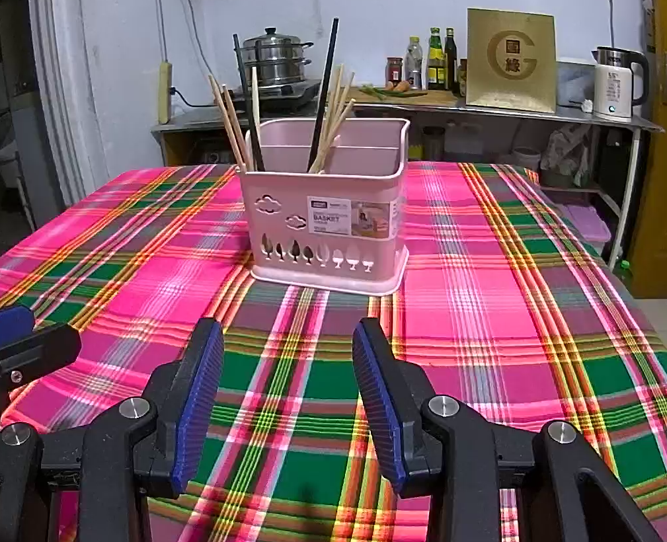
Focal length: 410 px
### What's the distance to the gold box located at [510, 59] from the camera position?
approximately 102.6 cm

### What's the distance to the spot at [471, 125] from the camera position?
approximately 145.9 cm

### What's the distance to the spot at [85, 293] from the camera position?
approximately 37.4 cm

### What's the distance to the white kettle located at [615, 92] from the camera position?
approximately 97.2 cm

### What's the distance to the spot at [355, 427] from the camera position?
approximately 24.4 cm

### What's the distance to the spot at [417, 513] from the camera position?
approximately 18.9 cm

